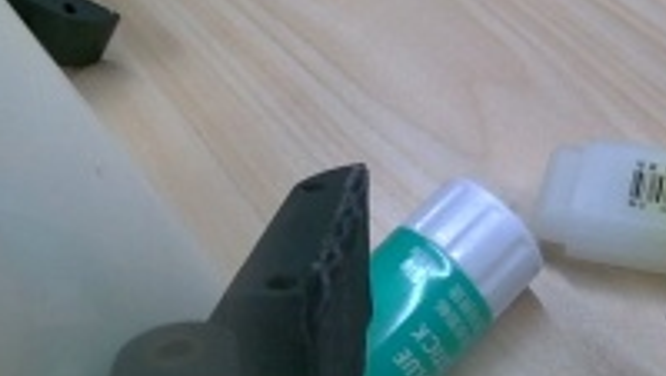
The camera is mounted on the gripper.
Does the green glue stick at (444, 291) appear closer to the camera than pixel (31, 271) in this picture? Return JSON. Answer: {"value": false}
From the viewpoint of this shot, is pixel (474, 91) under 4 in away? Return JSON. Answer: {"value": false}
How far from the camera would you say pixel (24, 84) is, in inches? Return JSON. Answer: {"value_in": 4.0}
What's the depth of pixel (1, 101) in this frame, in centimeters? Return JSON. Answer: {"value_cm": 9.5}
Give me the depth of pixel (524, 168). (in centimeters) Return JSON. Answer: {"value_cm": 15.9}
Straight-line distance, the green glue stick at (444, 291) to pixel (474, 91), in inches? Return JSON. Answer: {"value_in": 2.7}
